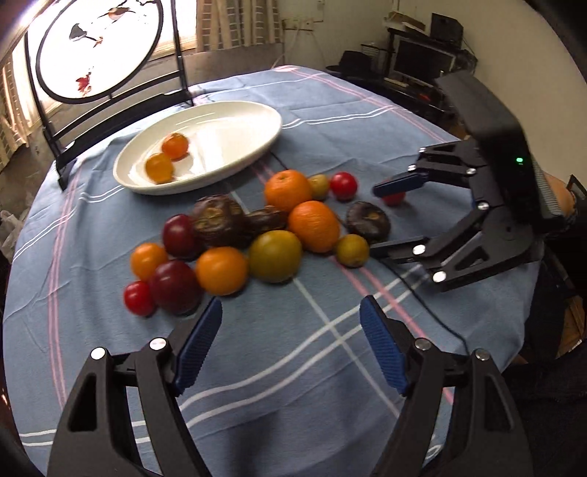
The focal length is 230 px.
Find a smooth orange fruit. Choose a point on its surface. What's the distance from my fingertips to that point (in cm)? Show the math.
Where the fingertips would meet: at (289, 300), depth ~ 13.1 cm
Smooth orange fruit: at (314, 224), depth ~ 17.0 cm
Forward = object depth - fingertip depth = 17.0 - 13.1 = 3.9 cm
Right of the fingertips ~ 1.9 cm
Down from the fingertips ~ -4.8 cm
Distance = sqrt(forward**2 + right**2 + down**2) = sqrt(3.9**2 + 1.9**2 + (-4.8)**2) = 6.5 cm
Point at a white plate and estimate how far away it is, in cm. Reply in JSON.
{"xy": [229, 134], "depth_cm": 31.6}
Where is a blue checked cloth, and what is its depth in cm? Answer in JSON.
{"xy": [290, 394], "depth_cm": 11.9}
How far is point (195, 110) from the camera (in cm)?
34.4
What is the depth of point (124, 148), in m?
0.27
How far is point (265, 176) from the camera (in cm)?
25.9
